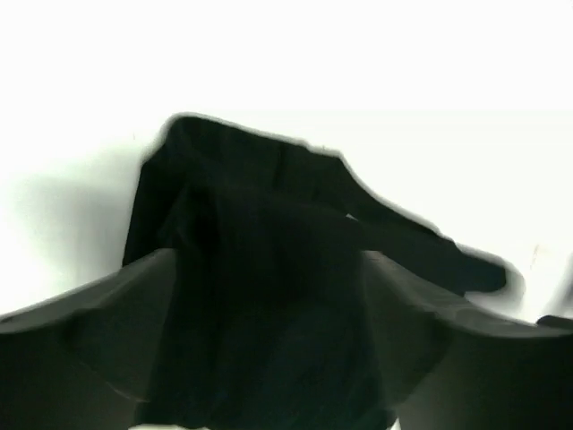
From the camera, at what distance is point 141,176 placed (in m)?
0.21

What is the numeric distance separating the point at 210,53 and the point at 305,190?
0.10 metres

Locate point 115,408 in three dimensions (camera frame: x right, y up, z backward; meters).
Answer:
(-0.046, -0.053, -0.097)

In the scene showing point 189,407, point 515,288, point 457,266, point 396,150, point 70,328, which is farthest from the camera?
point 515,288

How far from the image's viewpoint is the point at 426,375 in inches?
3.22

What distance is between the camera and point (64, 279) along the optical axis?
0.712 feet

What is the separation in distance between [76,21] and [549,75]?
374 millimetres

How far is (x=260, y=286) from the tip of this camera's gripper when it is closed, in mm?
91

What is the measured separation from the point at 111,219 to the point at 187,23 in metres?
0.12

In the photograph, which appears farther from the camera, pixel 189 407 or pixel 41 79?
pixel 189 407

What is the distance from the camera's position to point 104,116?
19.8 centimetres

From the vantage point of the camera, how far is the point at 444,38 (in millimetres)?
263

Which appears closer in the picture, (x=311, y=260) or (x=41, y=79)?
(x=41, y=79)

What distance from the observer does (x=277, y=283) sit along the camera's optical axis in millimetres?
240

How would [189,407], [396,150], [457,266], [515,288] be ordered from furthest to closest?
[515,288]
[457,266]
[396,150]
[189,407]

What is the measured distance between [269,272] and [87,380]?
0.16 metres

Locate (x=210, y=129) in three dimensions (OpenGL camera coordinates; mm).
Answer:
(-43, 55, -217)

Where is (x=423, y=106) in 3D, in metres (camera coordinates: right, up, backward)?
(0.113, 0.088, -0.275)

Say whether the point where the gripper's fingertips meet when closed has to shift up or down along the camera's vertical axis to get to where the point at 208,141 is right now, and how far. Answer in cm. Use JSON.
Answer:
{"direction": "up", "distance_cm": 6.4}

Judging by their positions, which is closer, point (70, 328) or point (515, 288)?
point (70, 328)

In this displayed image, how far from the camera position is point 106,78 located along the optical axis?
192 mm

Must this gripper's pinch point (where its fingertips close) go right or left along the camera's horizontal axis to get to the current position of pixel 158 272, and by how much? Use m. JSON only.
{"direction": "left", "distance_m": 0.039}

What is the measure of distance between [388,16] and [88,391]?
0.27 m

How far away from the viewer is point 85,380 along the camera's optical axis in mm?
83

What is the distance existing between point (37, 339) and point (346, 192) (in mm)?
218

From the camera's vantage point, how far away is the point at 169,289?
0.14 m

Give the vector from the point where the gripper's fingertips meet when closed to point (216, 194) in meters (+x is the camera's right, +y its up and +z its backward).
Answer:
(-0.033, 0.031, -0.066)
